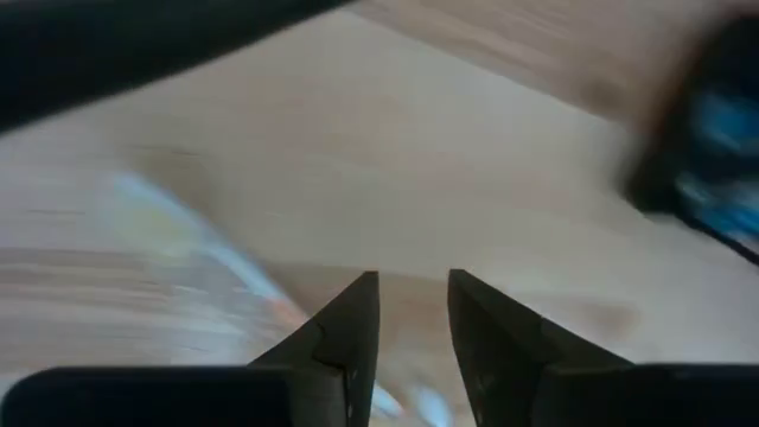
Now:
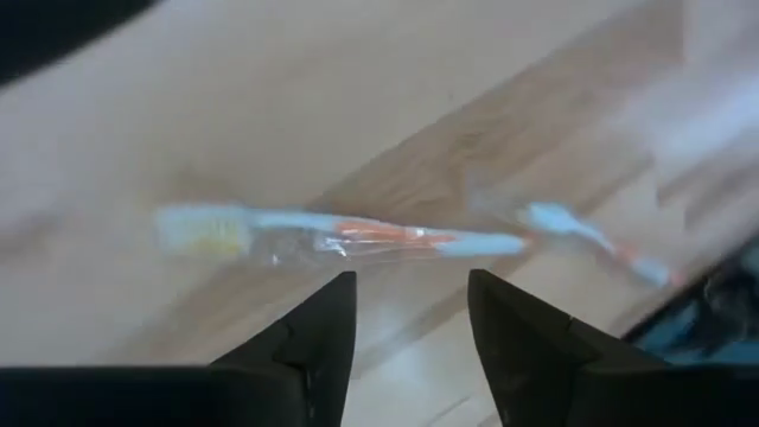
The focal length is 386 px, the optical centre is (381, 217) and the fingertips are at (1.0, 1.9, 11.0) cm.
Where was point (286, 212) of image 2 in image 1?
[239, 256]
